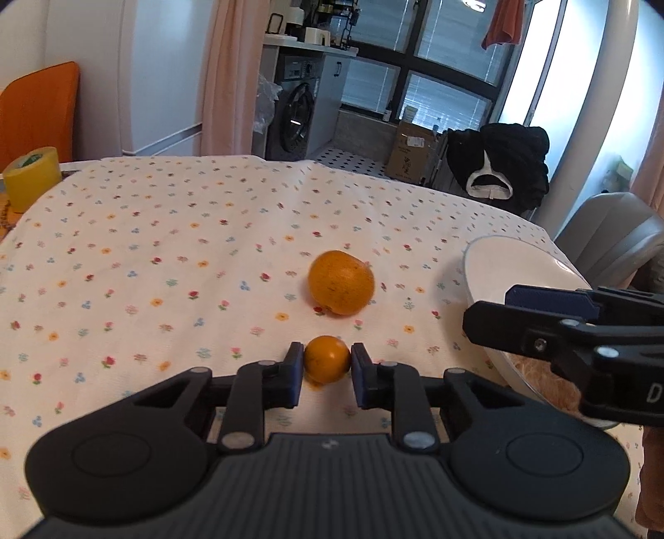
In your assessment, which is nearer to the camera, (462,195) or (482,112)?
(462,195)

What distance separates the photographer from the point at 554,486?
0.036 m

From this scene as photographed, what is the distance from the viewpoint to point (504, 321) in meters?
0.108

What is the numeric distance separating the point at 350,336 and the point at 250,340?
6.3 cm

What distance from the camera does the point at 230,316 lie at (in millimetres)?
182

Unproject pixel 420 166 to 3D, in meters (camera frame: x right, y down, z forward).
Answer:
(0.715, -0.864, 2.234)

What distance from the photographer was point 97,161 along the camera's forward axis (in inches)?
12.00

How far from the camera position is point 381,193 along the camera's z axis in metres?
0.365

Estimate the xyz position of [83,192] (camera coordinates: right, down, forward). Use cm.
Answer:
(-26.8, -9.3, 24.9)

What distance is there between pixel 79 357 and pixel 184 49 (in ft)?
3.049

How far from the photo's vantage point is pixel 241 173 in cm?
33.7

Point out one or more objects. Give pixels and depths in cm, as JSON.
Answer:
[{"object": "small orange fruit", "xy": [327, 359], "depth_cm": 13.8}, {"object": "table", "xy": [166, 249], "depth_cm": 21.9}, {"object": "larger orange", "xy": [341, 282], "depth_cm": 18.9}]

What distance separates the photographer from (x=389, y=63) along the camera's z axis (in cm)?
212.9

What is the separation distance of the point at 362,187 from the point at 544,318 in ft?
1.007

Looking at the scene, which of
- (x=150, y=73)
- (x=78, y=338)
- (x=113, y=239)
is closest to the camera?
(x=78, y=338)

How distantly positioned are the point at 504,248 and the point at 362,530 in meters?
0.290

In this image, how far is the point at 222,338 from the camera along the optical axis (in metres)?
0.171

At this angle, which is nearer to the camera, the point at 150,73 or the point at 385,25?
the point at 150,73
